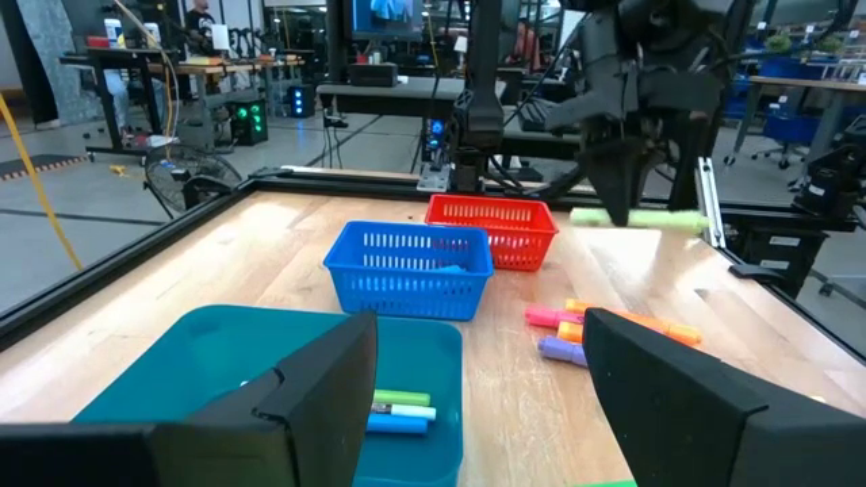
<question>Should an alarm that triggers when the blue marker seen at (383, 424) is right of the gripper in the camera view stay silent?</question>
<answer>yes</answer>
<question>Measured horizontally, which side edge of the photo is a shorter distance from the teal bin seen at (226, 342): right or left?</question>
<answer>left</answer>
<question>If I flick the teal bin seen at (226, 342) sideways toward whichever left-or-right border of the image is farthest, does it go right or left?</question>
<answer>right</answer>
